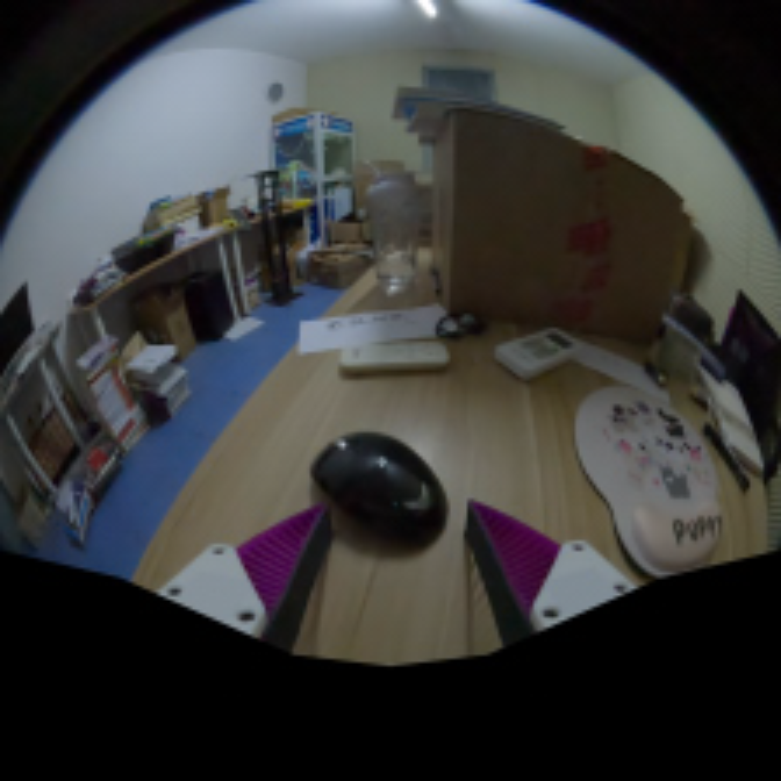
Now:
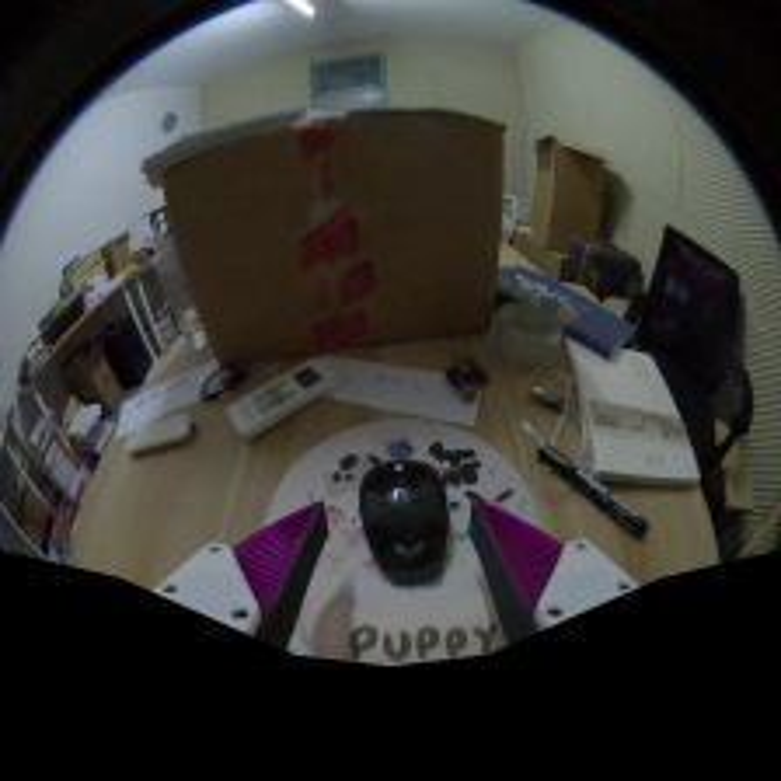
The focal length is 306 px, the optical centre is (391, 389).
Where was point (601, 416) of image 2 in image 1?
[725, 415]
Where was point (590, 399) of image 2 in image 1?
[719, 403]
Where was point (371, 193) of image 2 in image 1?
[621, 215]
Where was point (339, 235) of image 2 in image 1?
[597, 235]
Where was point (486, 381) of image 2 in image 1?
[667, 377]
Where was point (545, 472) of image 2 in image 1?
[709, 440]
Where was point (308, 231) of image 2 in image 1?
[579, 223]
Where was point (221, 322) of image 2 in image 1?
[474, 269]
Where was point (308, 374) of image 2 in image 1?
[558, 338]
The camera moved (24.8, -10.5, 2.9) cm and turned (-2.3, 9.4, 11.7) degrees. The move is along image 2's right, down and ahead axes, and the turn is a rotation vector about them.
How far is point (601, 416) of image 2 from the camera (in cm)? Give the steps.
In image 1: (725, 415)
Lens distortion: too large to triangulate
Estimated depth: about 28.2 cm
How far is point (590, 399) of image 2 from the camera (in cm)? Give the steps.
In image 1: (719, 403)
Lens distortion: too large to triangulate
Estimated depth: about 30.4 cm
